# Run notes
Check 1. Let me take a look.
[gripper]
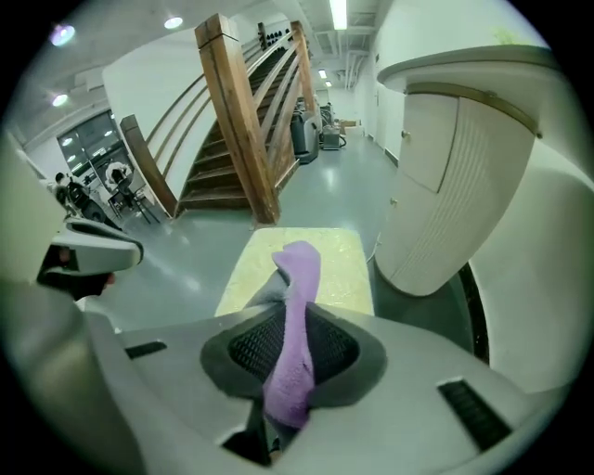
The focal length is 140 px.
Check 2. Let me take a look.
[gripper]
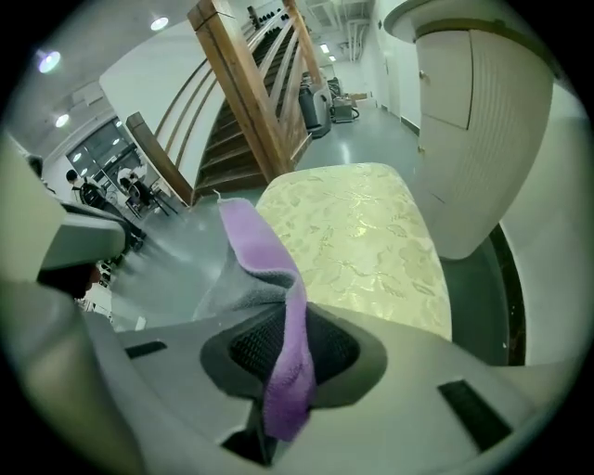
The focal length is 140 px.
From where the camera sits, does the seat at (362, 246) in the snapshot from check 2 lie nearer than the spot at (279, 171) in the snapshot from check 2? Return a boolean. True
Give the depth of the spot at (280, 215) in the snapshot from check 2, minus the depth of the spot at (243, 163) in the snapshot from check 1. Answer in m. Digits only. -0.52
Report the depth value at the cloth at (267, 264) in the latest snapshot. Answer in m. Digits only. 0.11
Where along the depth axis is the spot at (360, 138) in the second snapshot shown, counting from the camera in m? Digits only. 1.36
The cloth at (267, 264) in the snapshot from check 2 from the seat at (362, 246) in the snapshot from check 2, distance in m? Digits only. 0.09
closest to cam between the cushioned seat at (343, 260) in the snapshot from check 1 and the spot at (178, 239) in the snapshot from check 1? cushioned seat at (343, 260) in the snapshot from check 1
